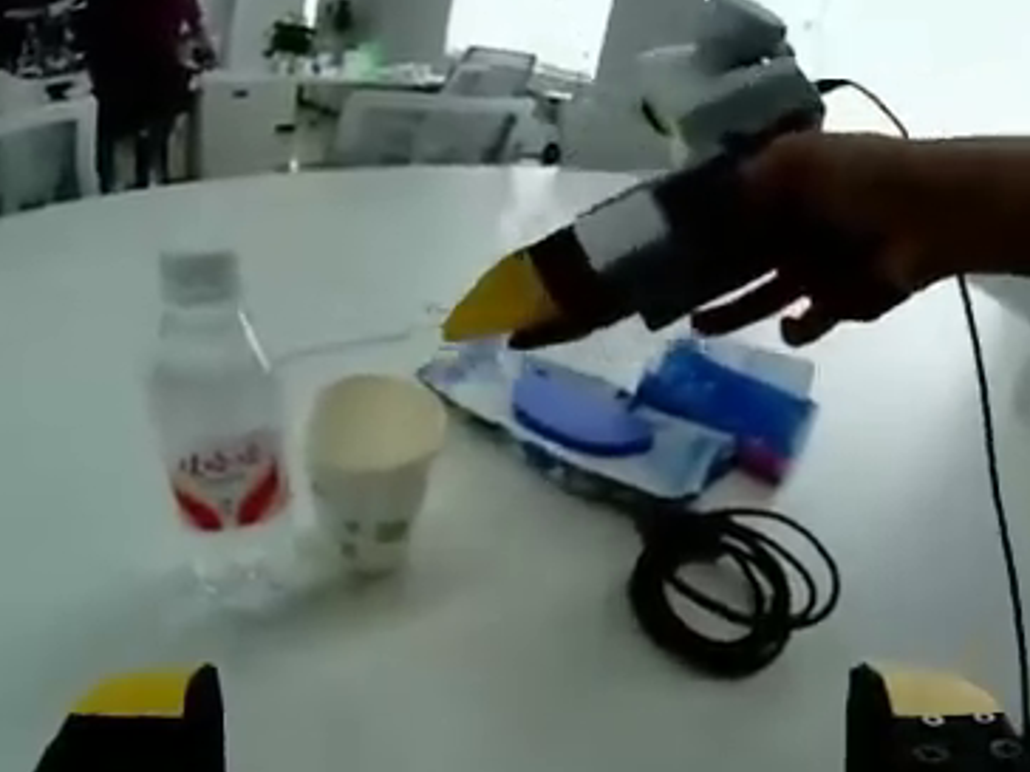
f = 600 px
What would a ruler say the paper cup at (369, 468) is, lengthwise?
Approx. 9.2 cm.

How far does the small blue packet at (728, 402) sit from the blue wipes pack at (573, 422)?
Approx. 13.1 cm.

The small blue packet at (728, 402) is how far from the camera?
Approx. 45.7 cm.

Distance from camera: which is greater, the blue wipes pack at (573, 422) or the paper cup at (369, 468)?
The blue wipes pack.

